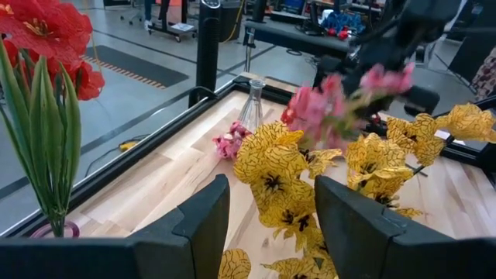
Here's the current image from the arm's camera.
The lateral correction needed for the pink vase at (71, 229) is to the left.
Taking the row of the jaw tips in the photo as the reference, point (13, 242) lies below it.
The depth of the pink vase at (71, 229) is 232 mm.
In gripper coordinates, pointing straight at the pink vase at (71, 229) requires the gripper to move down.
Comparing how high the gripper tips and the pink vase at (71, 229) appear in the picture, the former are higher.
